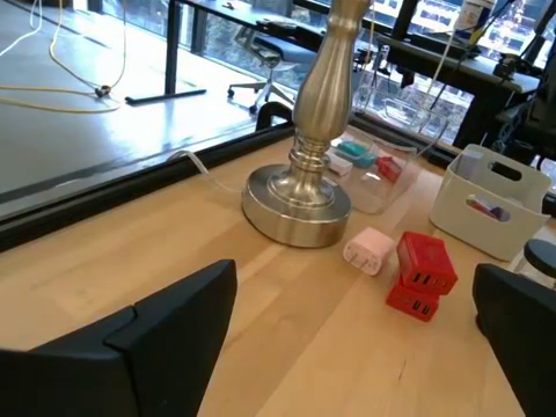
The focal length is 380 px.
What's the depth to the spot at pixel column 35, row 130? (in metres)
About 2.289m.
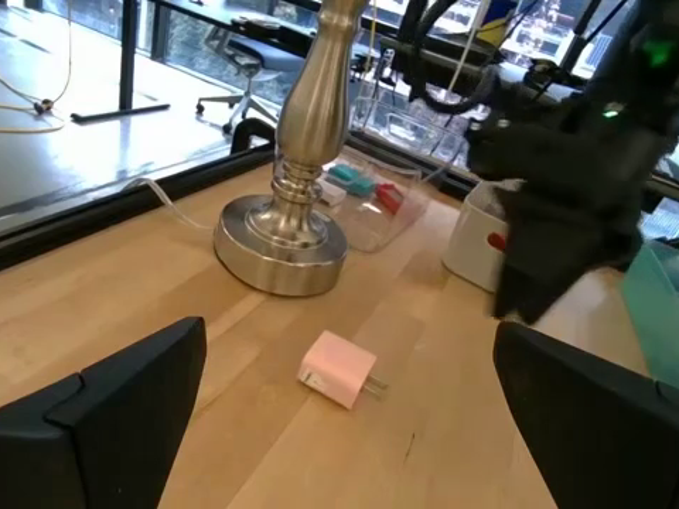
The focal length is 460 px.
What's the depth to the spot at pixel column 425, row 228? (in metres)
About 0.622m.
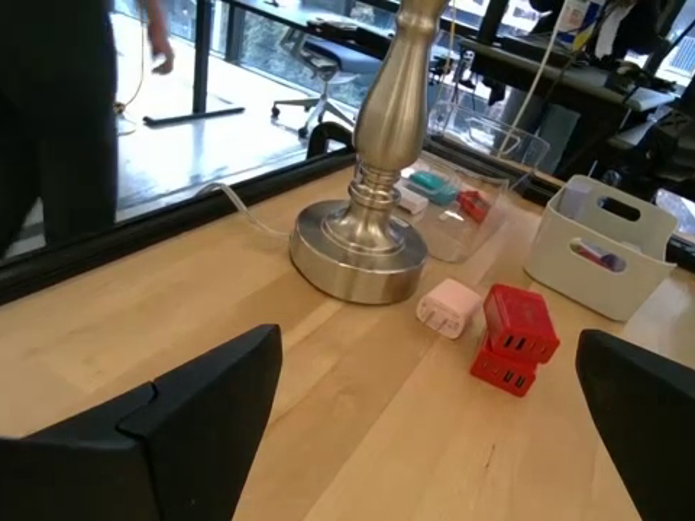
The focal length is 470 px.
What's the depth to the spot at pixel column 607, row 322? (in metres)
About 0.475m.
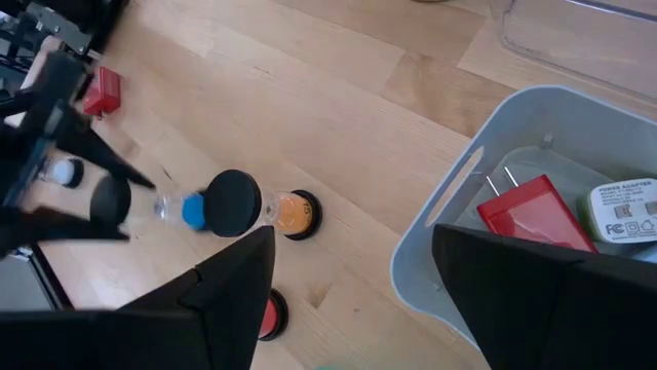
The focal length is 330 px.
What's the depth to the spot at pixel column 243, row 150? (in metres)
About 0.357m.
